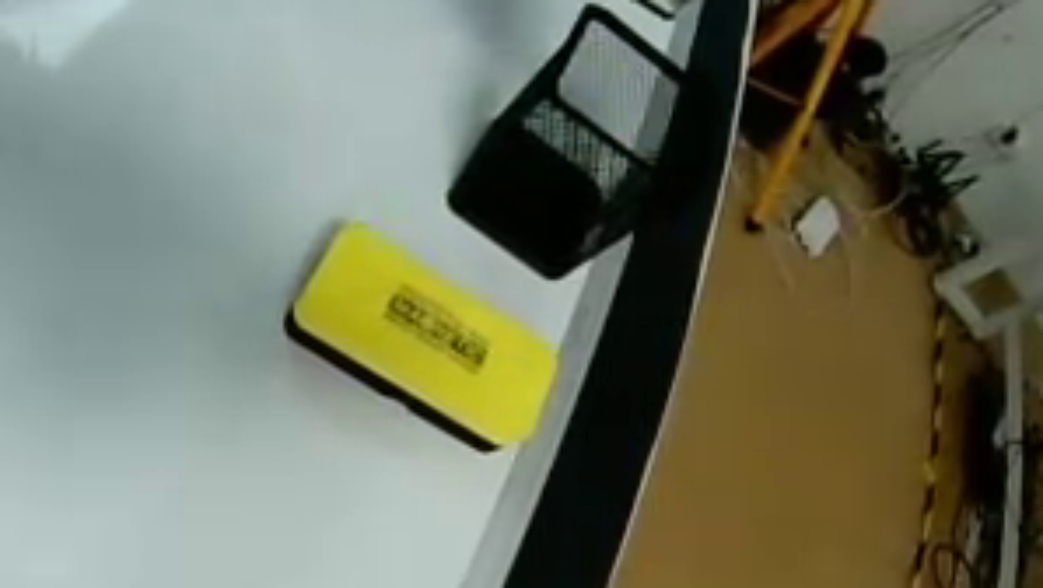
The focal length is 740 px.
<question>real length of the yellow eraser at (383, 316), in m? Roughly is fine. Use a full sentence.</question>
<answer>The maximum extent of the yellow eraser at (383, 316) is roughly 0.11 m.</answer>
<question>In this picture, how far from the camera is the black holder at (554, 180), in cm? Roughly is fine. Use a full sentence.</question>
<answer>From the viewpoint of this photo, the black holder at (554, 180) is 38 cm away.</answer>
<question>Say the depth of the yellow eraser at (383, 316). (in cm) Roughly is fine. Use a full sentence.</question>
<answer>From the lens, the yellow eraser at (383, 316) is about 29 cm away.</answer>
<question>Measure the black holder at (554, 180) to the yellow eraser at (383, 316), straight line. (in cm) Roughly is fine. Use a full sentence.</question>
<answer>The distance of the black holder at (554, 180) from the yellow eraser at (383, 316) is about 14 cm.</answer>
